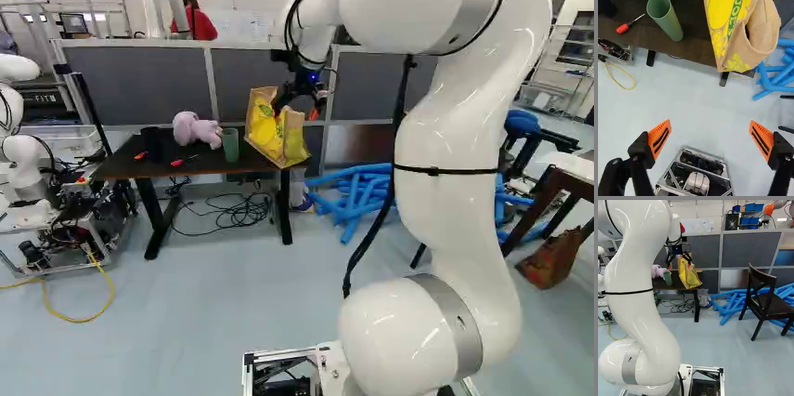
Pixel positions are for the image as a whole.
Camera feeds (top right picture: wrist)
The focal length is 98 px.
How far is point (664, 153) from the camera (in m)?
1.172
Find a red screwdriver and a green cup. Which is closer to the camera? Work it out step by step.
Red screwdriver: pixel (623, 28), depth ≈ 48.4 cm
Green cup: pixel (665, 18), depth ≈ 33.9 cm
Depths: 33.9 < 48.4
Closer: green cup
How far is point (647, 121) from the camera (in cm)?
117.6
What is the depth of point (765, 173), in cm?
112.0
